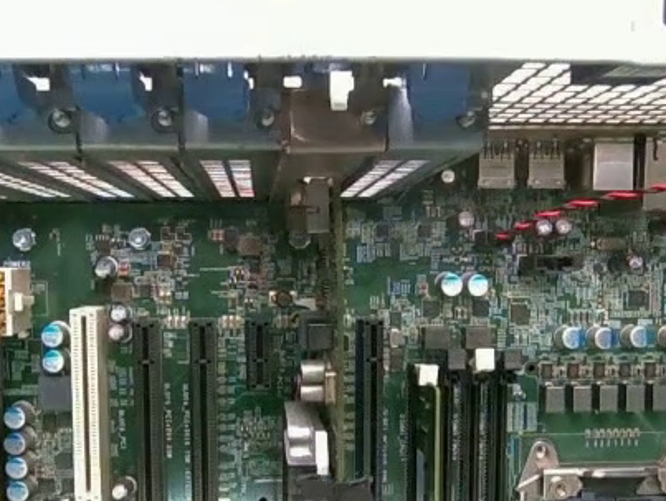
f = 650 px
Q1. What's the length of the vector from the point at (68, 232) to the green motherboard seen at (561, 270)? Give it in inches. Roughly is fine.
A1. 7 inches

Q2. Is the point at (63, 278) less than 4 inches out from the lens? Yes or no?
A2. no

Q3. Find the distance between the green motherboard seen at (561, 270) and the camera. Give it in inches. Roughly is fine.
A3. 10 inches

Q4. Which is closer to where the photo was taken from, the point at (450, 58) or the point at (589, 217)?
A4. the point at (450, 58)

